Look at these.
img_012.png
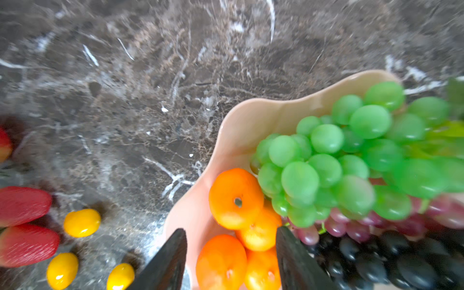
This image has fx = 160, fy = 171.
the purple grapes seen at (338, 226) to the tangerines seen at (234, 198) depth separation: 2.6 centimeters
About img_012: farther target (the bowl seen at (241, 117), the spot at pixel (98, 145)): The spot at pixel (98, 145)
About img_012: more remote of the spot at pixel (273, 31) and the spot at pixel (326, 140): The spot at pixel (273, 31)
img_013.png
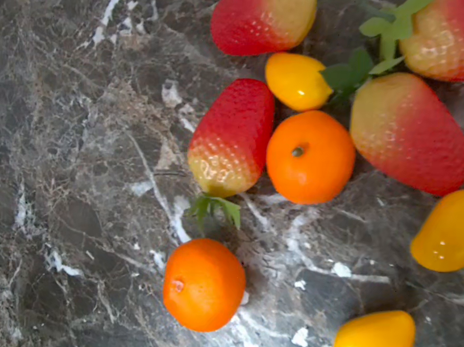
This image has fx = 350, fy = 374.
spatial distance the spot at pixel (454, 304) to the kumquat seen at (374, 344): 4.5 centimeters
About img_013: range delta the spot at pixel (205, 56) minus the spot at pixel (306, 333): 4.1 centimeters
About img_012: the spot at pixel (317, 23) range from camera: 17.2 centimeters
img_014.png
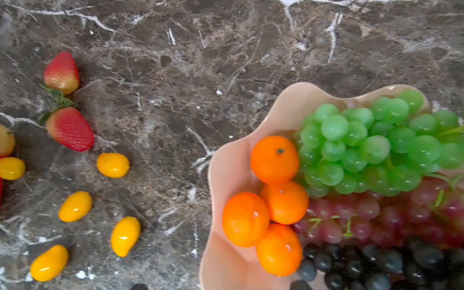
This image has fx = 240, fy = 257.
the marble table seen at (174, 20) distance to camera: 33.8 centimeters
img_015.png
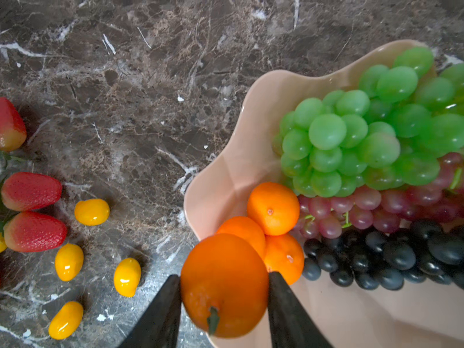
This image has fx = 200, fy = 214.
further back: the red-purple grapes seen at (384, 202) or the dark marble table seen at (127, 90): The dark marble table
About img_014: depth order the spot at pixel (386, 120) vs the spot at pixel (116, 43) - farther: The spot at pixel (116, 43)
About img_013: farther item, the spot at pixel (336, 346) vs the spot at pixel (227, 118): The spot at pixel (227, 118)
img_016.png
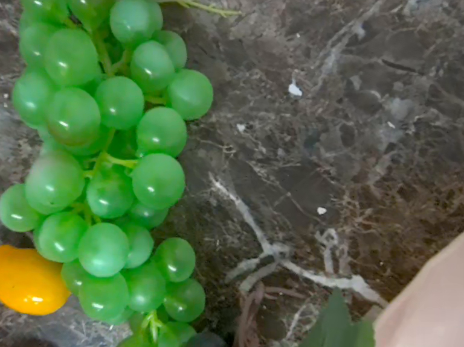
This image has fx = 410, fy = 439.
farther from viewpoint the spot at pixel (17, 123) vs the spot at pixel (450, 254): The spot at pixel (17, 123)
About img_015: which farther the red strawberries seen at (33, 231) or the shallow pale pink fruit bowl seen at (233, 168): The red strawberries
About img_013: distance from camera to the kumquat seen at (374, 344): 14.2 centimeters
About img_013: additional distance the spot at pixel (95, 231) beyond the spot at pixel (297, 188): 7.8 centimeters
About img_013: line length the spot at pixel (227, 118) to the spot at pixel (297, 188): 4.8 centimeters
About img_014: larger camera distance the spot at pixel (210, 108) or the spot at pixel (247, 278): The spot at pixel (210, 108)
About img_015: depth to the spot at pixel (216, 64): 20.9 centimeters
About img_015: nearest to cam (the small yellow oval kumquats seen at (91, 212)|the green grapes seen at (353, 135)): The green grapes
